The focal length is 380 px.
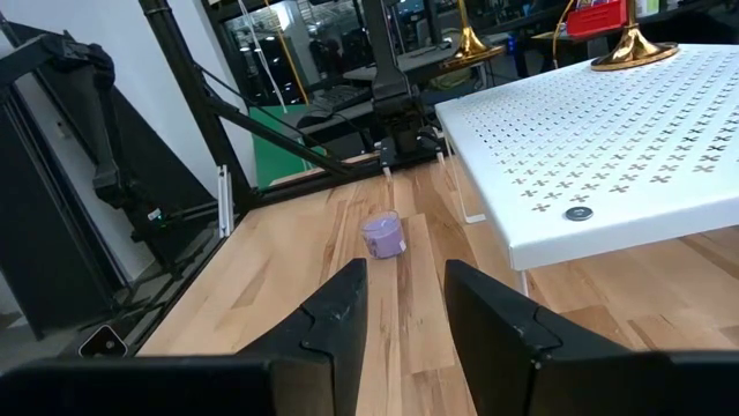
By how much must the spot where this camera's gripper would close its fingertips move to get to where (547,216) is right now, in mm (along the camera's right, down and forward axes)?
(59, -16, 43)

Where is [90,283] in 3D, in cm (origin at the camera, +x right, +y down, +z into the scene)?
(-205.4, 53.1, 265.7)

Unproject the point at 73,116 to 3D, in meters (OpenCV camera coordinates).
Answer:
(-2.149, -0.661, 2.620)

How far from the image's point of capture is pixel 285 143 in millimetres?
758

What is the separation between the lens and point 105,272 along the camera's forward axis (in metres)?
2.827

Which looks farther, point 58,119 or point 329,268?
point 58,119

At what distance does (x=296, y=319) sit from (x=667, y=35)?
3.143 meters

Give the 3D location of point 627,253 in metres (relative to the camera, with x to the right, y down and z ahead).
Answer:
(0.234, 0.041, 0.346)

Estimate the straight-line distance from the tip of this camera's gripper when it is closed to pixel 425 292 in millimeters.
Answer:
285

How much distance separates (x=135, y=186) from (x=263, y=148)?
8.613ft

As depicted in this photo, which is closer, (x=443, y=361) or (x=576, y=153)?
(x=576, y=153)

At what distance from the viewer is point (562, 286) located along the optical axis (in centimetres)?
33.4

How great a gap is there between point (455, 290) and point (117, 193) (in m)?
0.887

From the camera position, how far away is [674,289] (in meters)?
0.294

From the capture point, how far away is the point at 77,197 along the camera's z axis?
2765 millimetres

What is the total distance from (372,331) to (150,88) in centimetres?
375.2

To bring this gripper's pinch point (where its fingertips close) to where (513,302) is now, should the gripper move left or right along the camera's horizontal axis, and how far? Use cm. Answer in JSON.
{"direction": "right", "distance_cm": 1.7}

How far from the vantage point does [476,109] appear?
350mm

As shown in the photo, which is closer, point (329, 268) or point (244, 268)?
point (329, 268)

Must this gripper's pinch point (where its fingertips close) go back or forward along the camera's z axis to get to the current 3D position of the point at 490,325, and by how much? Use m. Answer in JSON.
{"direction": "back", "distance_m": 0.035}

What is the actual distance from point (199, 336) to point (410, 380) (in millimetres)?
272

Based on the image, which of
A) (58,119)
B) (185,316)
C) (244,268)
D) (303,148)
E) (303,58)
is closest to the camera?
(185,316)

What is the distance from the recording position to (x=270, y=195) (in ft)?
2.636

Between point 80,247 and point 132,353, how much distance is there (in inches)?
111.35

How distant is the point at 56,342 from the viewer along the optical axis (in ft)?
8.069

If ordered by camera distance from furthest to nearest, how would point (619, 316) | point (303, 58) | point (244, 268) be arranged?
point (303, 58) > point (244, 268) > point (619, 316)

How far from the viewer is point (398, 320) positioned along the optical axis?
358mm
